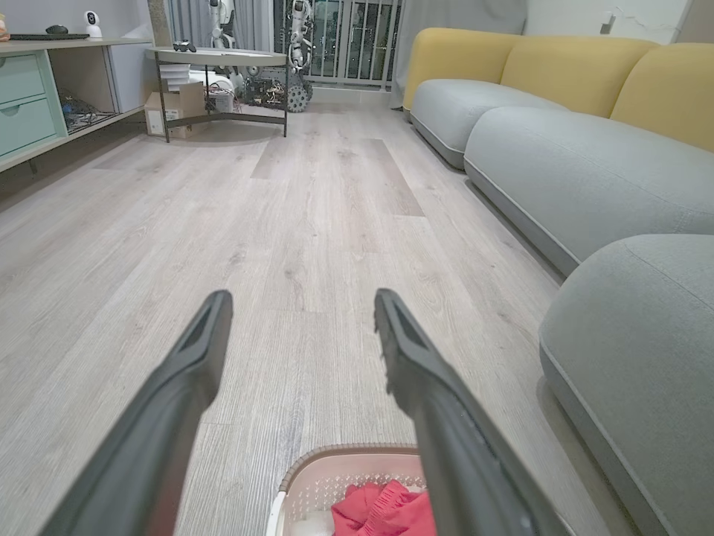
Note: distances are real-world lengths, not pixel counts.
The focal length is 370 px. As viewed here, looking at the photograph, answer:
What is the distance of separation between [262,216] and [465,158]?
1031mm

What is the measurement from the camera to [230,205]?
1335 millimetres

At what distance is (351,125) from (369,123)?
7.03 inches

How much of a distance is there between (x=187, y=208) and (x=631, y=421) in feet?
4.272

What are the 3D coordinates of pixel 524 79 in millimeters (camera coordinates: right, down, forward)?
(1080, -1225, 2422)

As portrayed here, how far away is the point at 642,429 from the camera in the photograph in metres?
0.493

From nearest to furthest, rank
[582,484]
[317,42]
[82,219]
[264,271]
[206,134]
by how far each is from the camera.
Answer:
[582,484]
[264,271]
[82,219]
[206,134]
[317,42]

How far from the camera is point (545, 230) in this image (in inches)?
45.19

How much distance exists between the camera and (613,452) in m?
0.532

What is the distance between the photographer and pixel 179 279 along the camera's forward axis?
0.916 metres

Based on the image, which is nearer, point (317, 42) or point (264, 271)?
point (264, 271)

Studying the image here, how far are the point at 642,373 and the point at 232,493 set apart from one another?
0.581 meters

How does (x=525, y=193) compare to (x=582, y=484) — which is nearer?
(x=582, y=484)

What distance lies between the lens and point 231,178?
1.569 meters

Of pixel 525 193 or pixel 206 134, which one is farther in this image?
pixel 206 134

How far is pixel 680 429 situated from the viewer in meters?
0.448

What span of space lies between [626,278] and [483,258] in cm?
64.6

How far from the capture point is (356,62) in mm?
3668

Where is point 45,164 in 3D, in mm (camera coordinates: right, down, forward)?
(-1467, -490, 1509)

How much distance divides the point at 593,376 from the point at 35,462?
858mm

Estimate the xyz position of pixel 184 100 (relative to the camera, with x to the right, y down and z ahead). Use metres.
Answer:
(-0.973, -0.945, 1.910)

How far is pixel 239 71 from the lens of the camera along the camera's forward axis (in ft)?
10.201

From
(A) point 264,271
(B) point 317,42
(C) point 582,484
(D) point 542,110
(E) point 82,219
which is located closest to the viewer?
(C) point 582,484
